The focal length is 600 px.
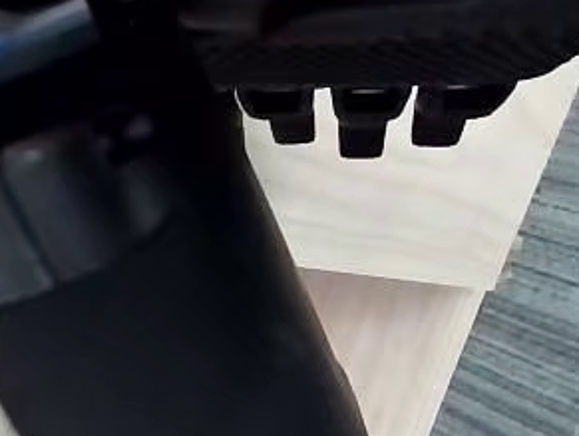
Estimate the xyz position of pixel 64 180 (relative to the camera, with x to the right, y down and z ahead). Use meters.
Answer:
(-0.017, -0.003, 0.046)

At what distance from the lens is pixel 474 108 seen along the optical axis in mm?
116

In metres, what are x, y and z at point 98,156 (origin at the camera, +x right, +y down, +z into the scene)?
(-0.015, -0.005, 0.047)

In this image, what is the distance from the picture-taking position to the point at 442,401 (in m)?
0.633

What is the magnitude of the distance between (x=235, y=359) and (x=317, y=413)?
12 millimetres

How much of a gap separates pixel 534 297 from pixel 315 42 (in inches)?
23.42

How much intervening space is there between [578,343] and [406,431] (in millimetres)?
188

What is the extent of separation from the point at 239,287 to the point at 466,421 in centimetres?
62.8

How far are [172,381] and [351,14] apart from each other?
3.6 cm

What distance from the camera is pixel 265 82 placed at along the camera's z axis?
0.071m

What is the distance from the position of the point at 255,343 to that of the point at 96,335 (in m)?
0.014

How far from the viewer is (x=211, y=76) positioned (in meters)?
0.067

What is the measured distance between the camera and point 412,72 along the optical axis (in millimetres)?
71

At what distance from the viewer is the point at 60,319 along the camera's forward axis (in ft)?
0.160

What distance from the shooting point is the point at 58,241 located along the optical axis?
4.7cm

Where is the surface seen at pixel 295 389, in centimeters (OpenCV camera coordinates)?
(0.1, 1.7, 5.8)

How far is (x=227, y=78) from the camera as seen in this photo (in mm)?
68

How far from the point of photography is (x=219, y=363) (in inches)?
2.11
